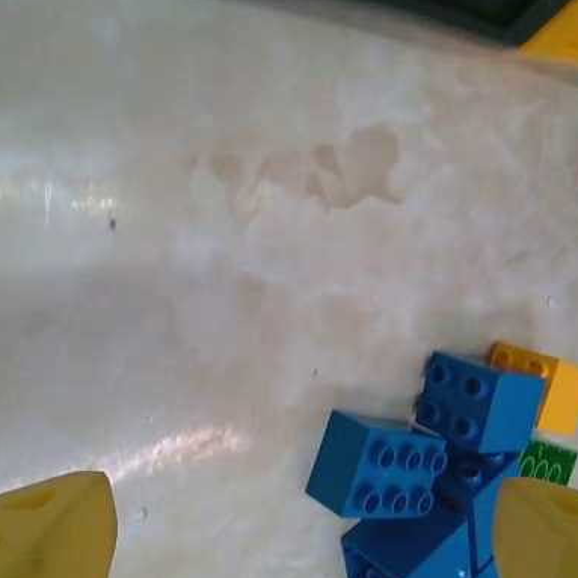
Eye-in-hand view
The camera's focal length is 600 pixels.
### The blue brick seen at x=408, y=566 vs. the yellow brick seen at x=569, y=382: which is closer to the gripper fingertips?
The blue brick

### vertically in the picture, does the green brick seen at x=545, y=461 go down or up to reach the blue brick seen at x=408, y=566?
Down

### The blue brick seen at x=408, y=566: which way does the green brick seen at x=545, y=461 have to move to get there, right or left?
Left

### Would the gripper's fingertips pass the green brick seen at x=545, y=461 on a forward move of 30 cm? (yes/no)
Yes

